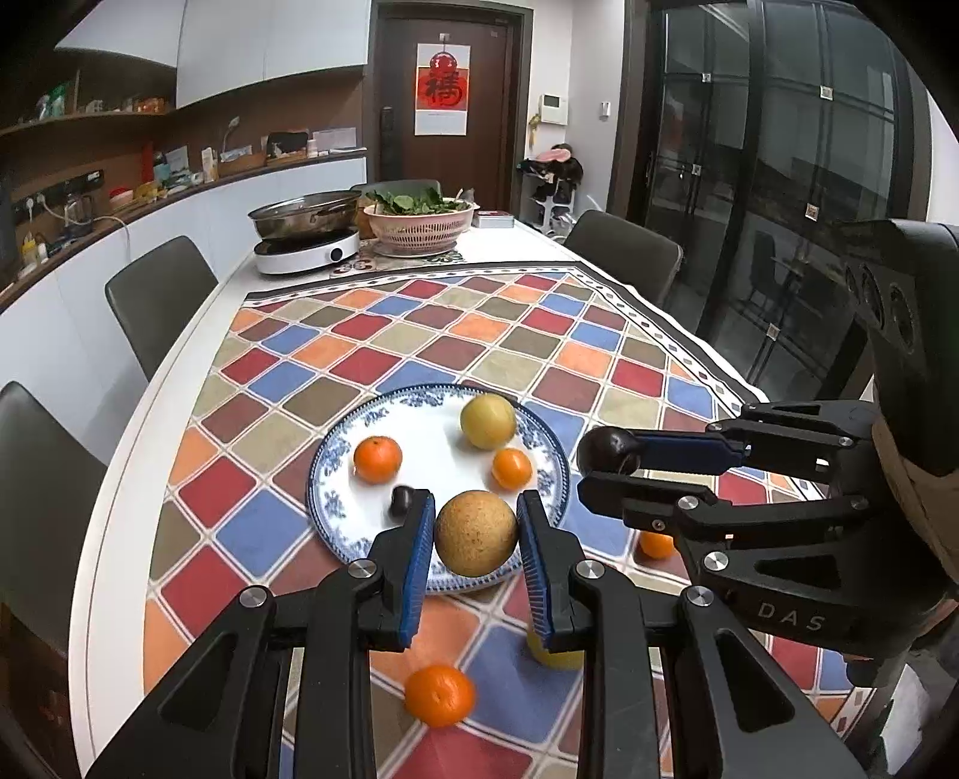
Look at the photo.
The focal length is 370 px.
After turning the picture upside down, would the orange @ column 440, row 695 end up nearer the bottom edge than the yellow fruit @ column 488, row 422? No
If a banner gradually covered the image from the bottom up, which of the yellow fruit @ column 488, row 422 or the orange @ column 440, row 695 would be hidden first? The orange
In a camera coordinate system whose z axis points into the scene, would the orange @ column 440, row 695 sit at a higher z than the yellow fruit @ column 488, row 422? No
